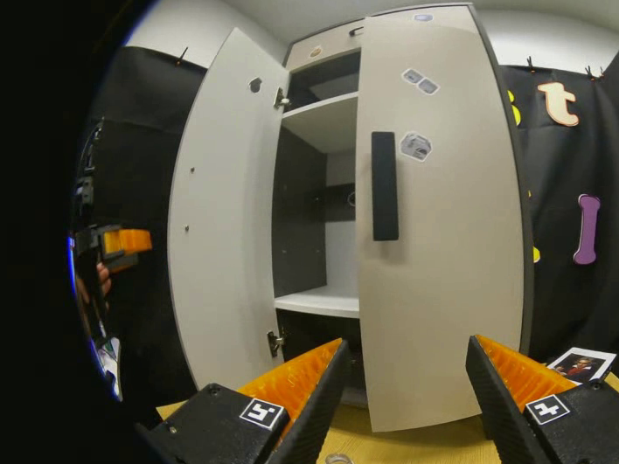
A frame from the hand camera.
(1) Tell me the distance between the camera and pixel (313, 328). Give it in cm. No need to be exact. Write numbers in words.
Solution: seventy-one centimetres
(2) ok so pixel (239, 379) and pixel (370, 287), which one is further away from the camera in this shot
Solution: pixel (239, 379)
(3) the depth at pixel (480, 281) in cm? No need to be exact. Write numbers in words.
Solution: twenty-nine centimetres
(4) Give me the direct distance from pixel (224, 277) to pixel (265, 95). Give it in cm. No need to be exact. Write numbers in words.
Solution: forty-seven centimetres
(5) Need depth of pixel (265, 95) from the camera. Give it in cm. No need to be exact. Write numbers in words.
Solution: fifty-six centimetres
(6) which is deeper pixel (224, 277) or pixel (440, 415)
Solution: pixel (224, 277)
(7) What is the distance between pixel (370, 287) and pixel (440, 415), measured point to point in cm? No need to be exact. Write numbers in words.
Solution: twenty-seven centimetres
(8) Length of the straight line joining pixel (239, 379) and pixel (480, 281) in cm? No need to be exact. Write numbers in words.
Solution: fifty-one centimetres
